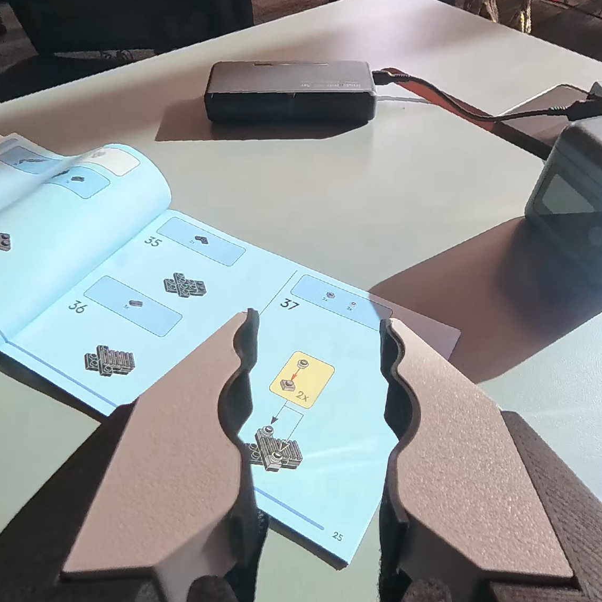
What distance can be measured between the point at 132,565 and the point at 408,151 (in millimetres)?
324

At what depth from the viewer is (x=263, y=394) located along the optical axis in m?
0.20

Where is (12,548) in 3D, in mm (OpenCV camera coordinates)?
(-44, 38, 62)

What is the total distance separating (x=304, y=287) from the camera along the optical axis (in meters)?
0.24

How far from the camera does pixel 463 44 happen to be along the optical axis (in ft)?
1.48

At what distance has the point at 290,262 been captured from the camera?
0.833 feet

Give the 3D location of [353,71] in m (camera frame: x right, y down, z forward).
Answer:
(0.043, -0.175, 0.363)

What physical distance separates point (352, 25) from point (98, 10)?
90.5 cm

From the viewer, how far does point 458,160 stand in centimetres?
32.0

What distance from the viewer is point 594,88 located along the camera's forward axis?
0.34m

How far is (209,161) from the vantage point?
0.33 metres

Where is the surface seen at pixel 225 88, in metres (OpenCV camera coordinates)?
(-0.055, -0.153, 0.347)

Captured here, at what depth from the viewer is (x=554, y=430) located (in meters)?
0.18

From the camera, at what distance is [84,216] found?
238 millimetres
